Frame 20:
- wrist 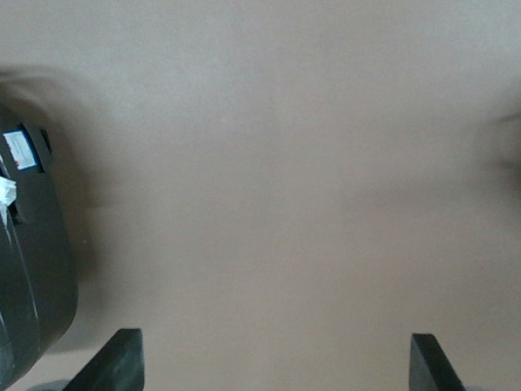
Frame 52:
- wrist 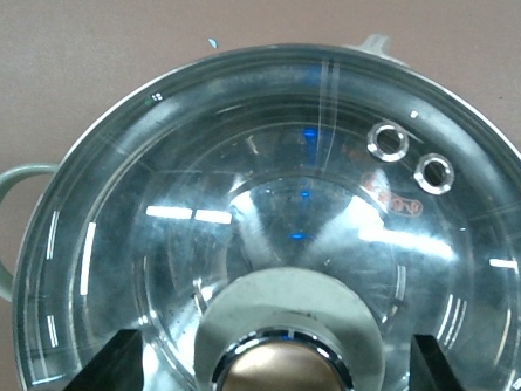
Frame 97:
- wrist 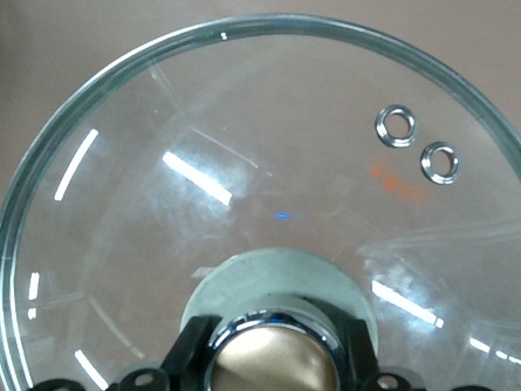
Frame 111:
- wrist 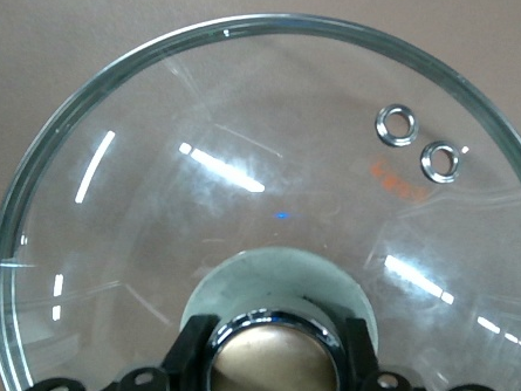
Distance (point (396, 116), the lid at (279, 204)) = 7.3 cm.
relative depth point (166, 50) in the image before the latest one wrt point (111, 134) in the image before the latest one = -3.1 cm.
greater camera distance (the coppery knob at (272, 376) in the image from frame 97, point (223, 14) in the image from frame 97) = Point (223, 14) in the image from frame 97.
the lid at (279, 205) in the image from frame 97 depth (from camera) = 22.6 cm.
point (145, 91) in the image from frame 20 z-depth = 61.7 cm.
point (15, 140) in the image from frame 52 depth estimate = 34.5 cm.
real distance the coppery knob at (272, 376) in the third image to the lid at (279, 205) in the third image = 10.9 cm.
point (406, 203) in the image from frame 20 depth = 61.8 cm.
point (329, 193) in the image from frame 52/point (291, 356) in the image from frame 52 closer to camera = Point (291, 356) in the image from frame 52.
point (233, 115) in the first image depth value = 61.2 cm.
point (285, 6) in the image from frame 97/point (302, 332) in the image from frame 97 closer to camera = Point (302, 332) in the image from frame 97.
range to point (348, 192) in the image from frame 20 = 62.3 cm.
